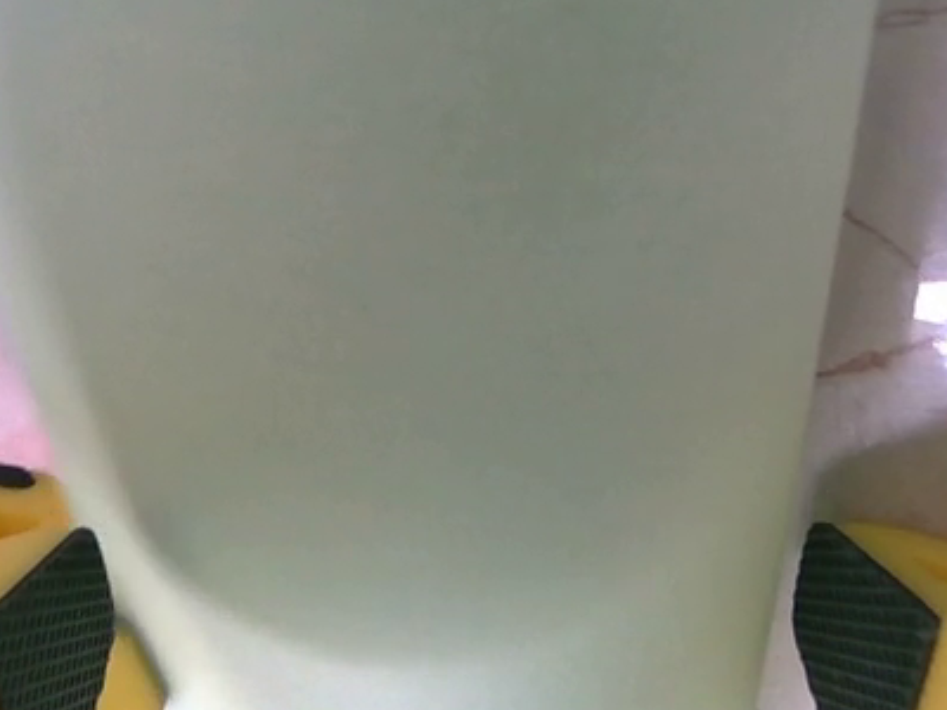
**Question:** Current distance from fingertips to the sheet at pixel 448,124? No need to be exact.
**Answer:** 5 centimetres

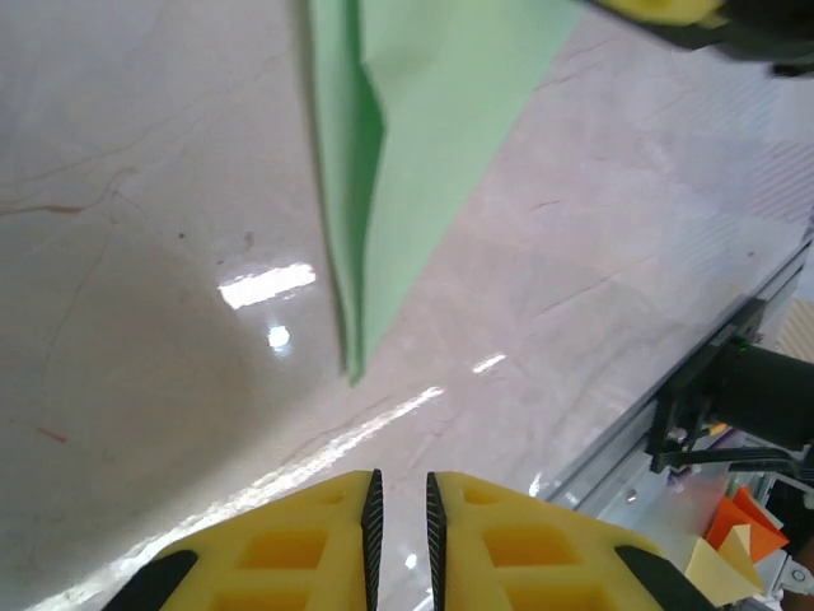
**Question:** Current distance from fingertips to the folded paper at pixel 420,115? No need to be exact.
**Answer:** 8 centimetres

